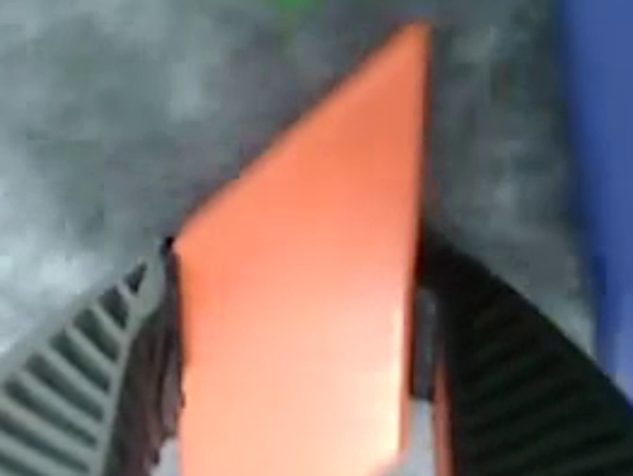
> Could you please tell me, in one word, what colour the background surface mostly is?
Grey
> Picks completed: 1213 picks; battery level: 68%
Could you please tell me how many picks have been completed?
1213 picks
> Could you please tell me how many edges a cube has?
12 edges
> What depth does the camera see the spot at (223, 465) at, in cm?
Around 12.7 cm.
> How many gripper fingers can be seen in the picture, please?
Two fingers
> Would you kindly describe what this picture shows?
A gripper with two ribbed fingers is around a flat-faced, slanted orange object above a mottled grey surface, with something blue at the right edge.
